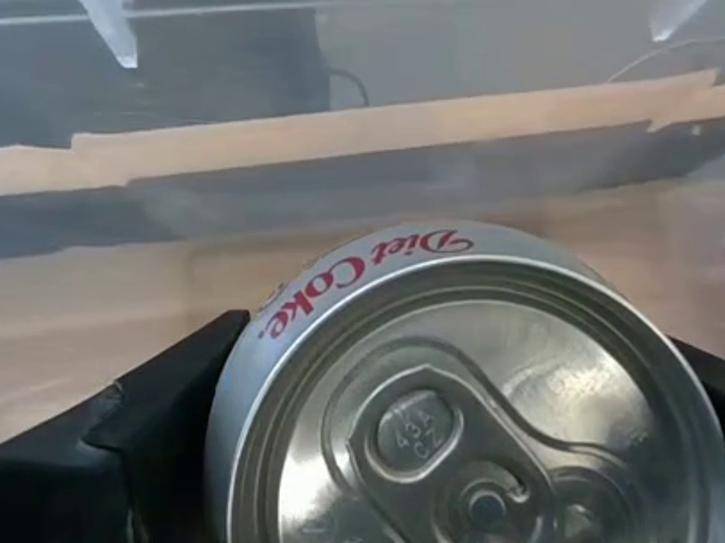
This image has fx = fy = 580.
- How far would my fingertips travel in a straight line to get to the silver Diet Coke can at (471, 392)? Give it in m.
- It's 0.038 meters.
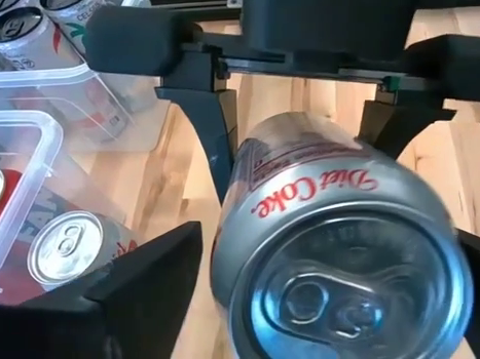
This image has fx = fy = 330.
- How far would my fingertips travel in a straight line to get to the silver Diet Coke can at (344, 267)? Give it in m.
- It's 0.031 meters.
